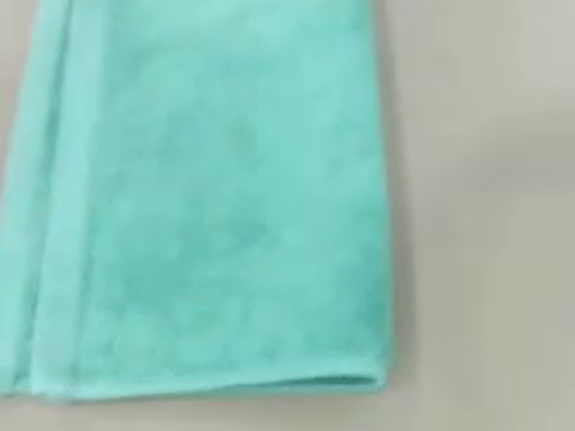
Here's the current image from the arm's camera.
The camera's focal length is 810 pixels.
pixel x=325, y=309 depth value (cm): 33
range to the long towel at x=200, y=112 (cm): 39
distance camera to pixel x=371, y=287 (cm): 34
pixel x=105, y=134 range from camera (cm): 39
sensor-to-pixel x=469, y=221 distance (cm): 35
